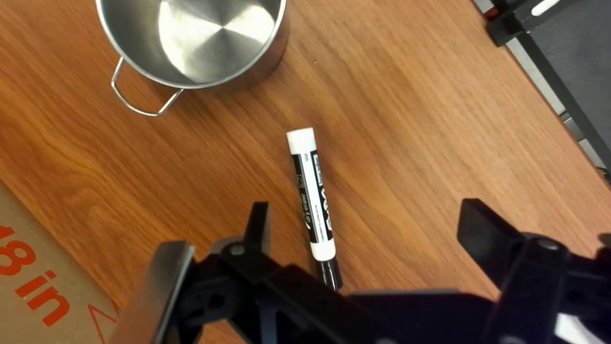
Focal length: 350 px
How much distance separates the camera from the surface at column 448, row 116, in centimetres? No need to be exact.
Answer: Roughly 25 cm.
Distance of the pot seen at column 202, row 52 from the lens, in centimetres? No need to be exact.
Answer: It's roughly 24 cm from the lens.
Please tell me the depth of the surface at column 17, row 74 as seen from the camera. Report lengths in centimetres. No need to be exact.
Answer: Estimated at 26 cm.
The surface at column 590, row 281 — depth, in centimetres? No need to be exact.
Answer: Estimated at 10 cm.
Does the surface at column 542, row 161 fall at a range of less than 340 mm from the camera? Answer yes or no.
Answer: Yes
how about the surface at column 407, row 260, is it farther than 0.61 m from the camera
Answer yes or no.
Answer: No
